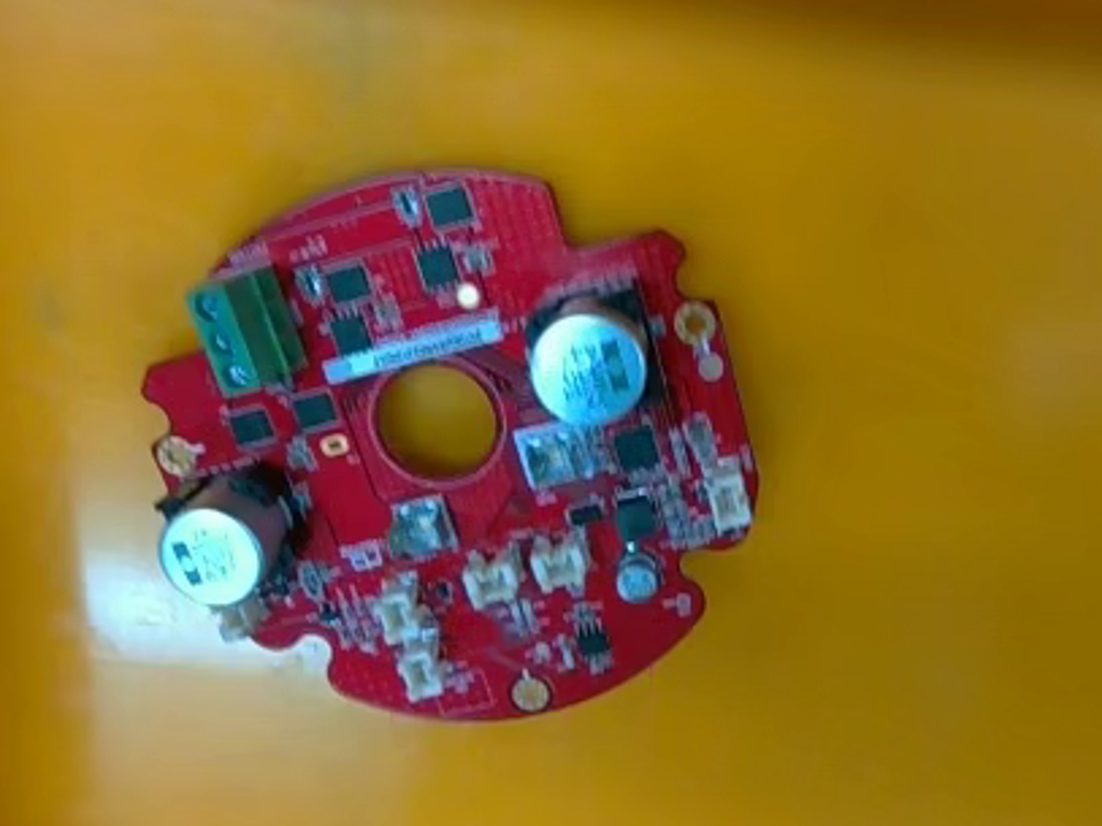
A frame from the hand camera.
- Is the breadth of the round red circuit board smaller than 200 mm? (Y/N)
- Y.
